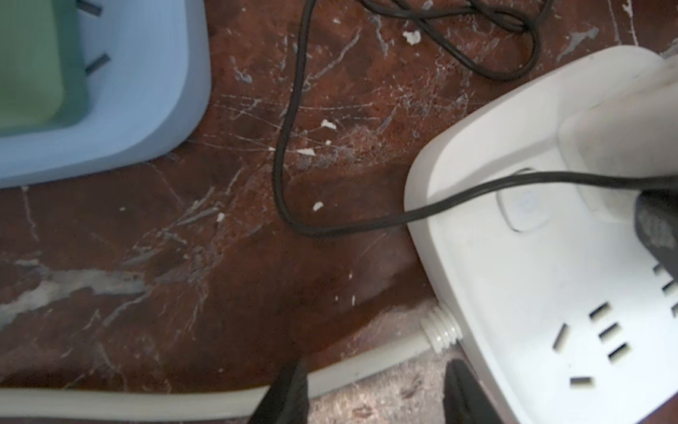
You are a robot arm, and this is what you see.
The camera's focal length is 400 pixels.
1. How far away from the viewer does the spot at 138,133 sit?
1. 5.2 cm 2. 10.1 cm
2
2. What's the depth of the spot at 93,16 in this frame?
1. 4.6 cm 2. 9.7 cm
2
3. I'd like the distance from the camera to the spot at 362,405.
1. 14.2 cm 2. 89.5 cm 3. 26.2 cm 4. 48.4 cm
1
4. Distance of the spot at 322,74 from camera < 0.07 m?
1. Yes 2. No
2
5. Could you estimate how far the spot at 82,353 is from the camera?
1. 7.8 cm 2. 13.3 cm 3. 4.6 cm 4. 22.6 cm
2
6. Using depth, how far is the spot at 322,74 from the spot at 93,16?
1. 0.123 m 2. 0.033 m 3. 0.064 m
3
